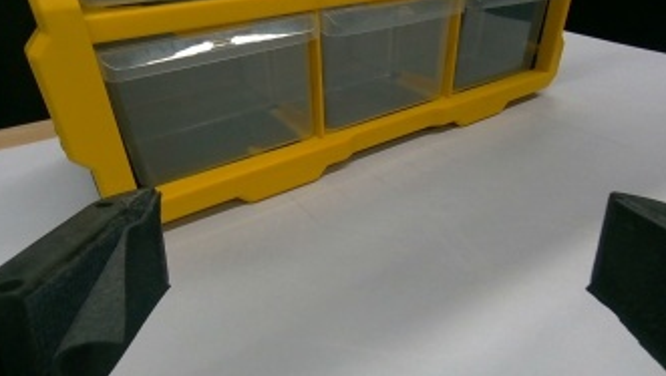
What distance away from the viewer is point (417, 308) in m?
0.204

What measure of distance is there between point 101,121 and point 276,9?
0.348 ft

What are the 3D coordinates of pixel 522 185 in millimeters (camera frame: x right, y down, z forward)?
(126, -1, 290)

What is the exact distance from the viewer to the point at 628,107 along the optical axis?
395mm

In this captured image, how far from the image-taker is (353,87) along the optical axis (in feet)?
0.978

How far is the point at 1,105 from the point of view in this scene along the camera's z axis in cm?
97.4

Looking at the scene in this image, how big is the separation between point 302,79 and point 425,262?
0.133m

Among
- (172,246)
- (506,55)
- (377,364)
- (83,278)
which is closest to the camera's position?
(83,278)

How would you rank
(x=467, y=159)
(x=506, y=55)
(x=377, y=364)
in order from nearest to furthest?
(x=377, y=364) < (x=467, y=159) < (x=506, y=55)

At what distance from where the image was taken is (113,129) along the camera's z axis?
0.210m

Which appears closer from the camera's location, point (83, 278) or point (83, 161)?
point (83, 278)

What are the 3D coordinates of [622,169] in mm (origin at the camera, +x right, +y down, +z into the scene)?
(205, -13, 305)

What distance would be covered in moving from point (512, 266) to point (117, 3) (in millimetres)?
229

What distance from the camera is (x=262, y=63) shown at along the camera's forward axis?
9.84 inches

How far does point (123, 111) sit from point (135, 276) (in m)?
0.165

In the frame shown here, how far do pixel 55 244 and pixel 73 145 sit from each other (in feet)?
0.511

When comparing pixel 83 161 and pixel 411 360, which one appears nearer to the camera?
pixel 411 360

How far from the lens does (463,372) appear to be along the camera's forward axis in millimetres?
175

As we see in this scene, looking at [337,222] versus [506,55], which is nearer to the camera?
[337,222]

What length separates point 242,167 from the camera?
0.877 ft

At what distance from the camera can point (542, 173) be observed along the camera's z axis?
0.302m

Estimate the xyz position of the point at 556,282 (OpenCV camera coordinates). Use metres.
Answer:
(0.111, 0.047, 0.215)
